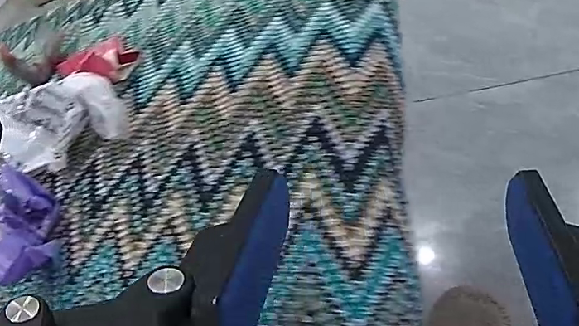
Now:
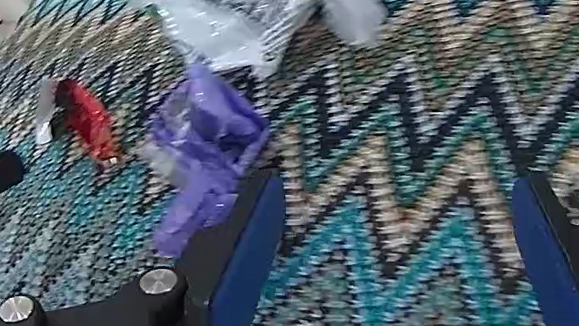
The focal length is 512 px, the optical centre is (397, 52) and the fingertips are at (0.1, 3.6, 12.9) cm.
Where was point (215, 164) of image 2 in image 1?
[24, 230]
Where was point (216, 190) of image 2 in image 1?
[26, 245]
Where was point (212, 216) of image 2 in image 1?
[23, 261]
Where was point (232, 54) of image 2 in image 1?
[38, 158]
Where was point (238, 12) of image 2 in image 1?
[40, 126]
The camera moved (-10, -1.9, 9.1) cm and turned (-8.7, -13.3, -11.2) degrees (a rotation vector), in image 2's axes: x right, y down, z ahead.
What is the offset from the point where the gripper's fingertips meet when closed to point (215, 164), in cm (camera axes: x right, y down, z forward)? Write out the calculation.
Match in image 1: (24, 230)
Lens distortion: too large to triangulate
Estimated depth ≈ 19.5 cm
Right of the camera ≈ -7.4 cm
Down from the camera ≈ 4.5 cm
From the fingertips = (right, down, depth) - fingertips = (-7.4, 4.5, 19.5) - (0.1, 3.6, 12.9) = (-7.5, 0.9, 6.6) cm
Would the fingertips close on that exact spot? no
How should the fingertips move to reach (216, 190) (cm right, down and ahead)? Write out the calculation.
Match in image 1: (26, 245)
Lens distortion: too large to triangulate
Estimated depth ≈ 18.6 cm
Right of the camera ≈ -7.1 cm
Down from the camera ≈ 5.4 cm
From the fingertips = (right, down, depth) - fingertips = (-7.1, 5.4, 18.6) - (0.1, 3.6, 12.9) = (-7.2, 1.8, 5.7) cm
Would the fingertips close on that exact spot? no
